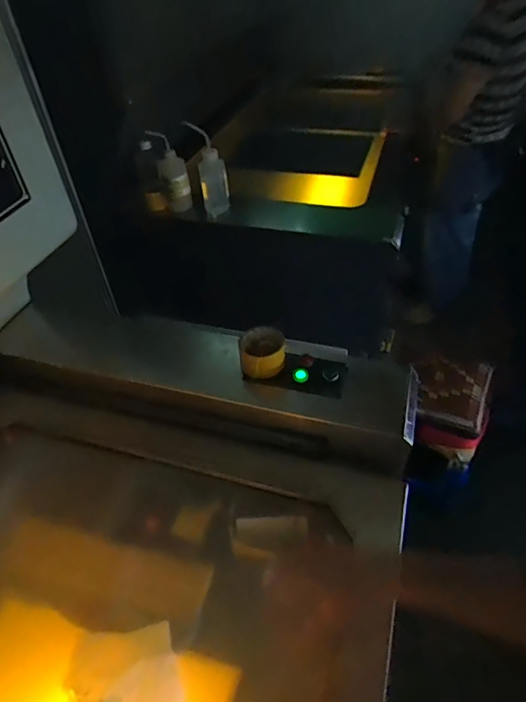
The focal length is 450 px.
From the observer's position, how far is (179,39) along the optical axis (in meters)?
1.490

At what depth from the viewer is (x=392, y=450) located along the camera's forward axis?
739 millimetres

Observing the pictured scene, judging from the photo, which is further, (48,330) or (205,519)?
(48,330)

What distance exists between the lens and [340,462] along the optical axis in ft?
2.543

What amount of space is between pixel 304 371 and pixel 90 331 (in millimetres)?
1029

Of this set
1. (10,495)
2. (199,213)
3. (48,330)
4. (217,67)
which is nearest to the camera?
(10,495)

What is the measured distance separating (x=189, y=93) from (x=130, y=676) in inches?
64.81

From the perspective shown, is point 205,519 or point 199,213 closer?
point 205,519

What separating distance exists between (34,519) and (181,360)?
0.877 meters

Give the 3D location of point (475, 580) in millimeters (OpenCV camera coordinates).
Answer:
(215, 233, 459)

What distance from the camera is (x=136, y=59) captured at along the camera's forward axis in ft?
5.023

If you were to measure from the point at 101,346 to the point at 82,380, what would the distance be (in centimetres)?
73.4

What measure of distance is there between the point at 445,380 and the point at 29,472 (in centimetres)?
111.3

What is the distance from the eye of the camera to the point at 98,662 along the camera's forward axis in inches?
27.03

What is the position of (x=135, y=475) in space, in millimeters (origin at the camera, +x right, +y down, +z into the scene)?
(-264, 257, 934)

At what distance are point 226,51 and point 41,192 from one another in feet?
3.573

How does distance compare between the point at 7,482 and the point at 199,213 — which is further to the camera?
the point at 199,213

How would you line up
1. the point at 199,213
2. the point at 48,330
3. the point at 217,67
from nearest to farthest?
the point at 48,330 < the point at 199,213 < the point at 217,67

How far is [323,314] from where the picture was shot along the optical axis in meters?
1.462

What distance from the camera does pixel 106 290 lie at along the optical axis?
4.905 ft

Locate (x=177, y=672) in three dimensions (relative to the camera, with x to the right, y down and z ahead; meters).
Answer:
(-0.133, 0.496, 0.699)

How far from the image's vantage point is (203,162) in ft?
3.767

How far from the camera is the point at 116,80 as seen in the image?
63.25 inches
